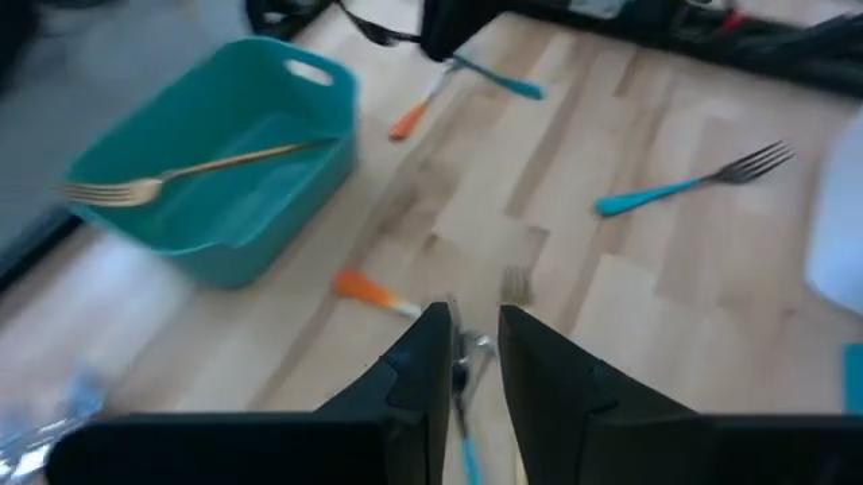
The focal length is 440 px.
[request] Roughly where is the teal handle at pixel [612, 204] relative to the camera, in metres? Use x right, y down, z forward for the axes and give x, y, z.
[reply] (0.150, -0.036, 0.367)
